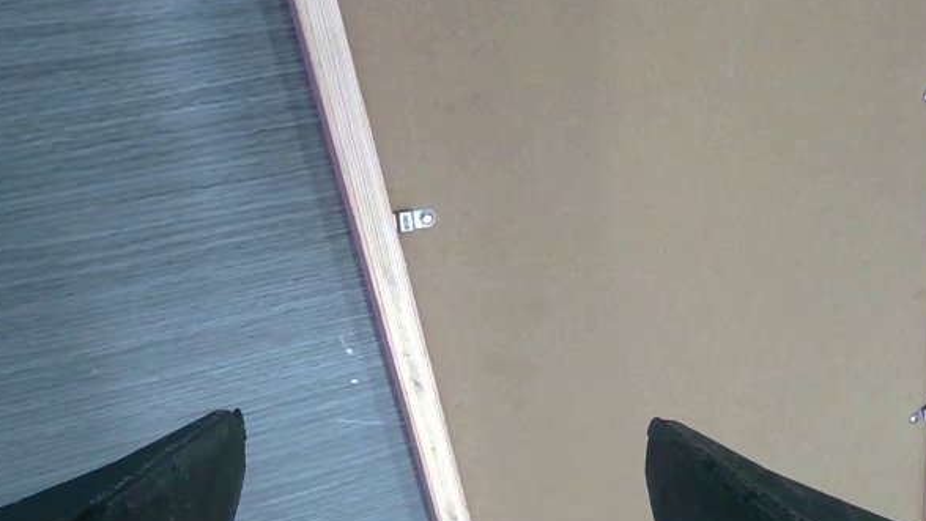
**Question:** Should the jaws be shifted right to match up with the metal clip at (x=414, y=219)?
**Answer:** no

**Question:** What's the approach-axis offset to the metal clip at (x=414, y=219) from the fingertips in centimeters? A rough figure will do. Just the number.
**Answer:** 14

